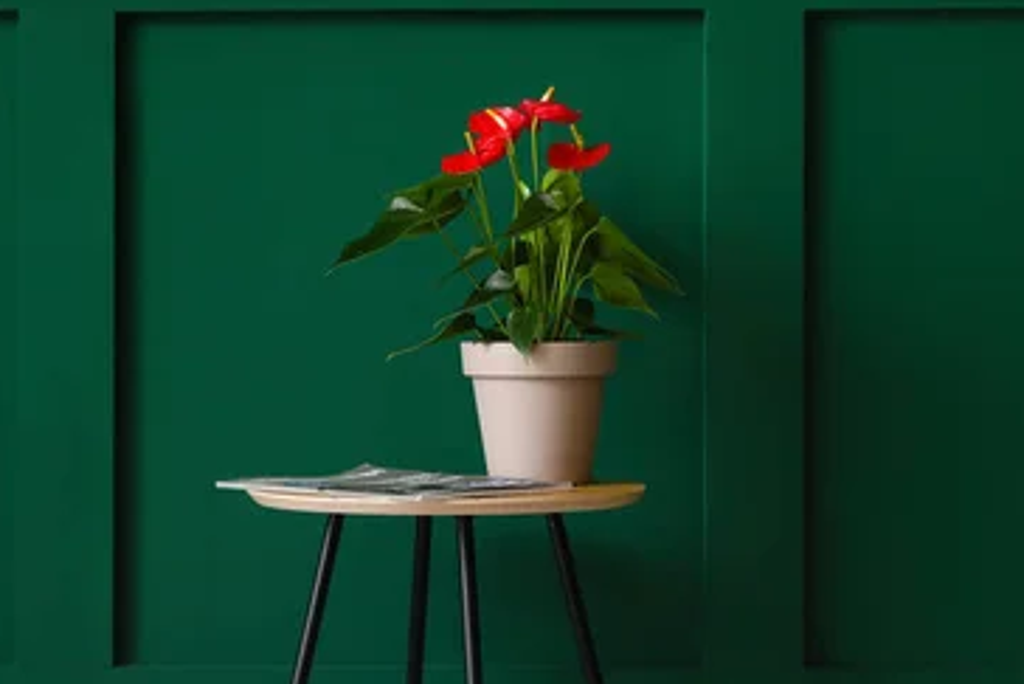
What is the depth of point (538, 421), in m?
1.865
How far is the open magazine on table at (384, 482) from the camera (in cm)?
177.2
